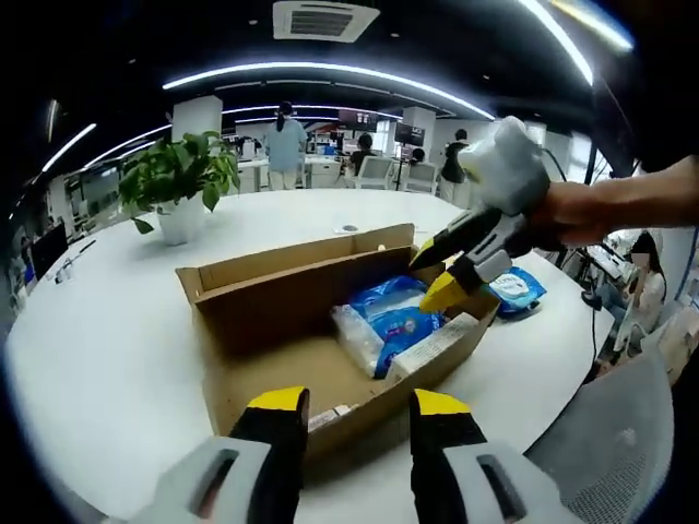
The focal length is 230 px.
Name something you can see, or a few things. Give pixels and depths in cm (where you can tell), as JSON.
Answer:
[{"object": "open cardboard shoe box", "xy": [273, 289], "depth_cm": 23.0}, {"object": "white round table", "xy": [109, 338]}, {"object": "grey mesh chair", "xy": [611, 449]}, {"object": "potted plant", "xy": [181, 179], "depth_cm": 35.9}, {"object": "soft blue-and-white plastic pack", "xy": [387, 317], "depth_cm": 24.9}]

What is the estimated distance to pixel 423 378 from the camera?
179mm

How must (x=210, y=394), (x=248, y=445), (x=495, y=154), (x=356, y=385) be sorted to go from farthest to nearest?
(x=356, y=385), (x=495, y=154), (x=210, y=394), (x=248, y=445)

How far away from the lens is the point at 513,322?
0.339 metres

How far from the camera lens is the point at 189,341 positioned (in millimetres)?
240

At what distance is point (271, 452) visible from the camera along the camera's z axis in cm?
4.8

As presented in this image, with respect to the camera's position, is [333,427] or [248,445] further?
[333,427]

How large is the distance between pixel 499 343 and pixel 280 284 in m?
0.317

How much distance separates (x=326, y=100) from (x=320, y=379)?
6269 millimetres

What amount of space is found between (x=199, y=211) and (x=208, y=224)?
133 mm

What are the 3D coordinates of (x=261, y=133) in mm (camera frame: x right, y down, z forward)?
(-2568, -3917, 4656)

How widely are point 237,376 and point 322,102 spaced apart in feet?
20.548

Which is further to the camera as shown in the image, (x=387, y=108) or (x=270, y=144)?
(x=387, y=108)

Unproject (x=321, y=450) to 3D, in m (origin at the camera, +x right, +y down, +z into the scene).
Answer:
(-0.030, 0.132, 0.146)

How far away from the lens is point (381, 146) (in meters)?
5.122

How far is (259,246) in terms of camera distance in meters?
0.482

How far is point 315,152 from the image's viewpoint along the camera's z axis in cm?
485.2

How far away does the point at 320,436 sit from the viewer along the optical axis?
4.83 inches
